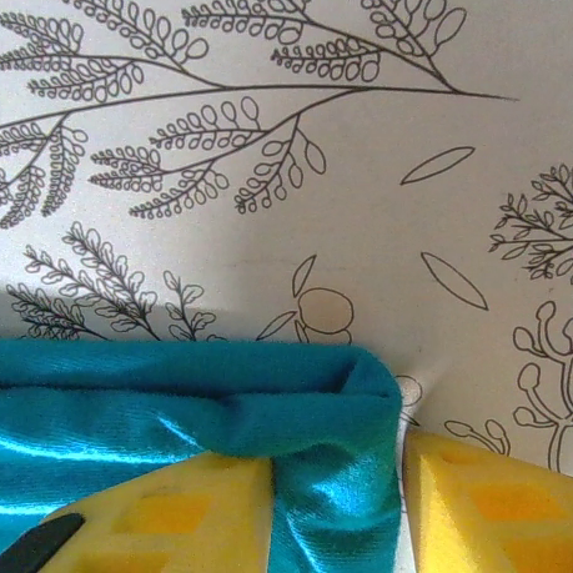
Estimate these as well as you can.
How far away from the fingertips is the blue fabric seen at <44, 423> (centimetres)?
About 5.4 cm

